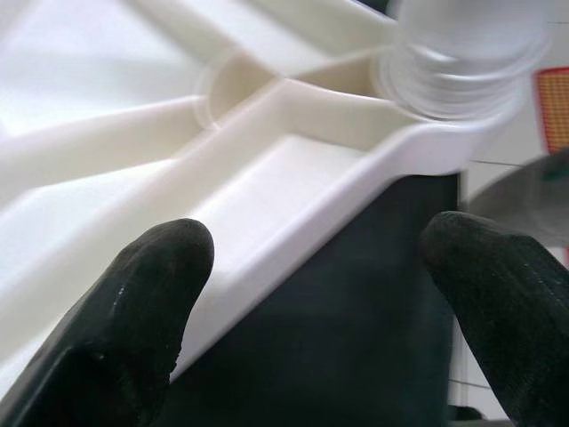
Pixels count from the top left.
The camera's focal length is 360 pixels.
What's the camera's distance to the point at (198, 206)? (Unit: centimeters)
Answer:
15.5 cm.
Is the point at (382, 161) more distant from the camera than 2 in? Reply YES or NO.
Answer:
YES.
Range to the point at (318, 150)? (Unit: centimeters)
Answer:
16.4 cm.
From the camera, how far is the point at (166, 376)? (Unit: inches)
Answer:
2.6 in.
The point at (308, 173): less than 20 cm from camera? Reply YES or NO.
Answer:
YES.
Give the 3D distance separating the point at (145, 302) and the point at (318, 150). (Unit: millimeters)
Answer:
116 mm.
